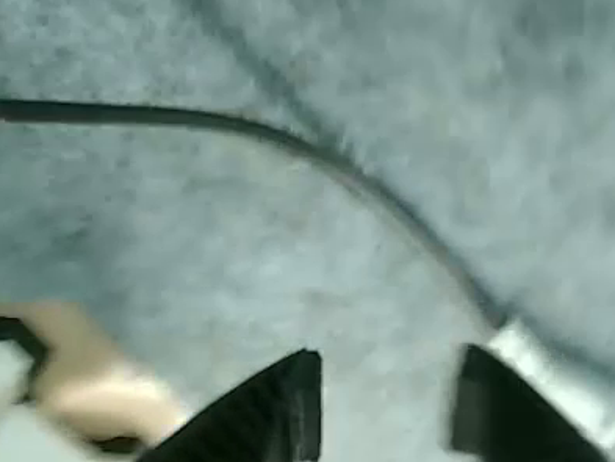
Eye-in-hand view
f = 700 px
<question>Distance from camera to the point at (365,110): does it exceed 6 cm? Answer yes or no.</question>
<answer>Yes</answer>
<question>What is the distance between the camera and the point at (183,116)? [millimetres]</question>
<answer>170 mm from the camera.</answer>
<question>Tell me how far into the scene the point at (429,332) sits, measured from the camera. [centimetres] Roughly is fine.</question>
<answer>Maybe 19 cm.</answer>
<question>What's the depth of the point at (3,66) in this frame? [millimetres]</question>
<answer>Roughly 174 mm from the viewpoint.</answer>
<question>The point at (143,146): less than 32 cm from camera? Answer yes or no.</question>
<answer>Yes</answer>
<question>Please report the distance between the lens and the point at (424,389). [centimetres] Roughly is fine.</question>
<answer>It's roughly 20 cm from the lens.</answer>
